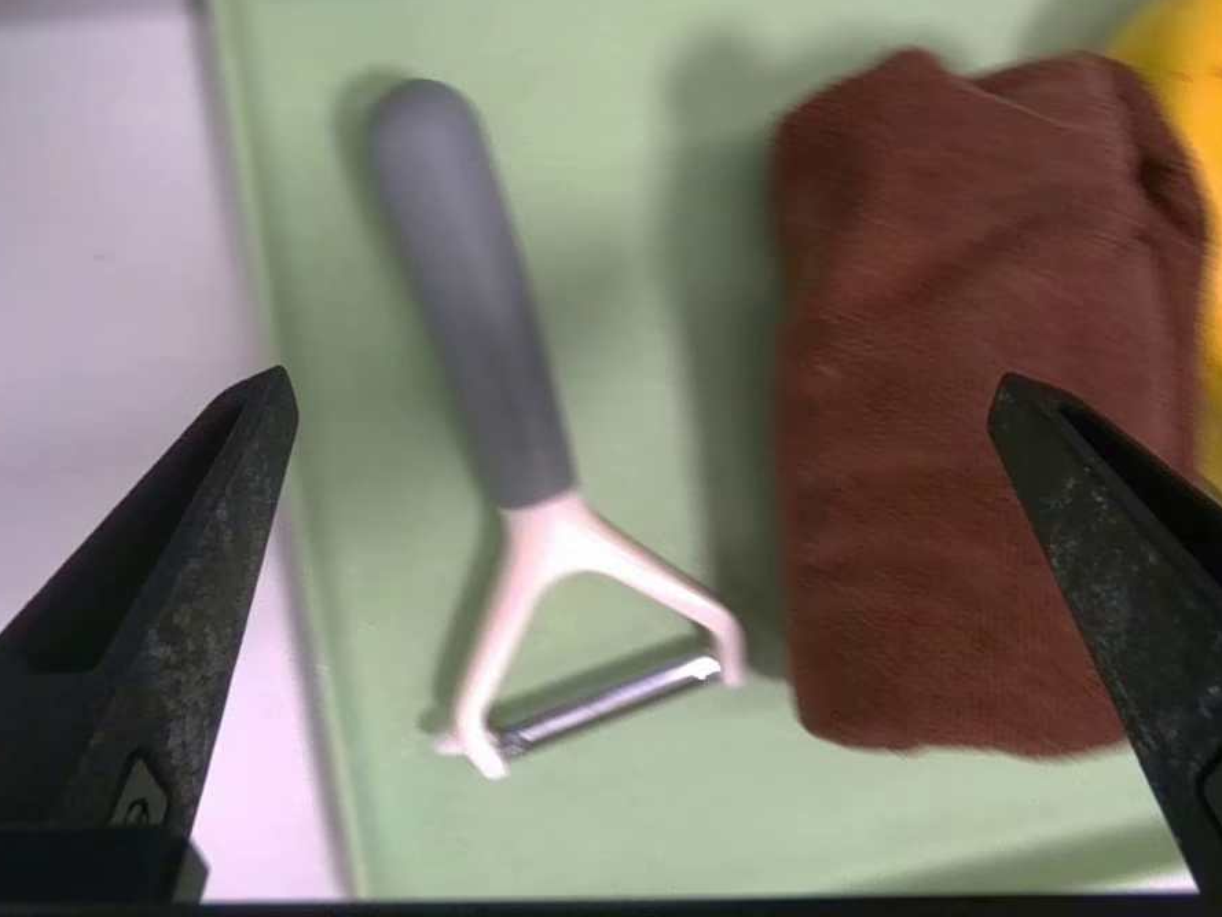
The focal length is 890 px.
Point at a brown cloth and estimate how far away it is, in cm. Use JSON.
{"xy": [990, 213], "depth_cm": 14.6}
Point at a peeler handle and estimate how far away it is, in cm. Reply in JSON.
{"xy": [428, 142], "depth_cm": 16.5}
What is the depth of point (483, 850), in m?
0.203
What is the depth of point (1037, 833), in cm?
22.5
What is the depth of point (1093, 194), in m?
0.145
